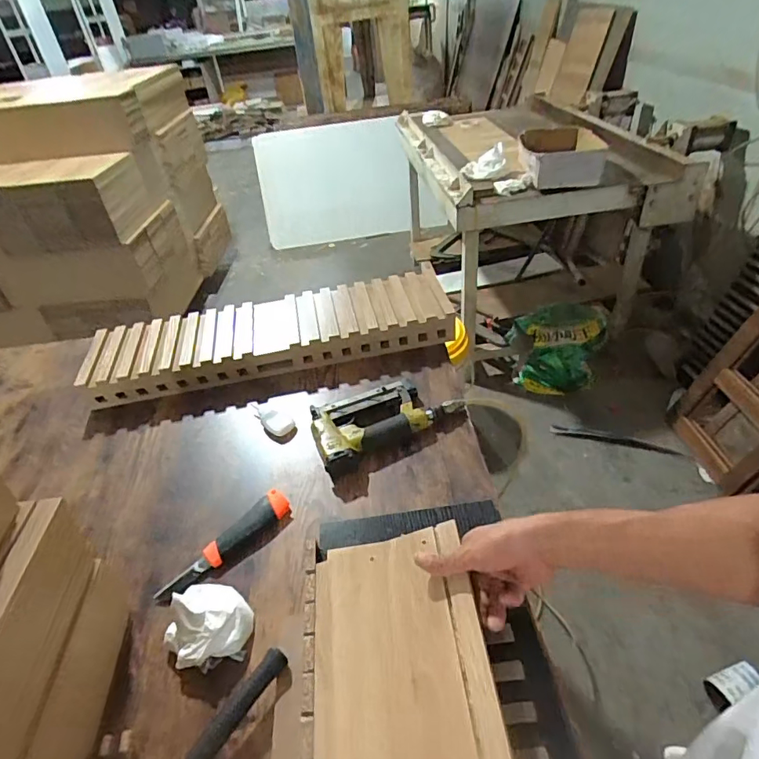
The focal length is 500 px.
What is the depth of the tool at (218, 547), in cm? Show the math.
Edges: (153, 598), (286, 498)
Real size across the view ≈ 22.0 cm
Size in the image = √((286 − 153)² + (598 − 498)²) = 166 px
Depth = focal length × real size / size in the image = 500 × 22.0 / 166 = 66.3 cm
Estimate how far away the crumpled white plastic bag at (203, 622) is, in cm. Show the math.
Edges: (165, 629), (254, 629)
Real size across the view ≈ 10.1 cm
Size in the image = 254 − 165 = 89 px
Depth = focal length × real size / size in the image = 500 × 10.1 / 89 = 56.7 cm
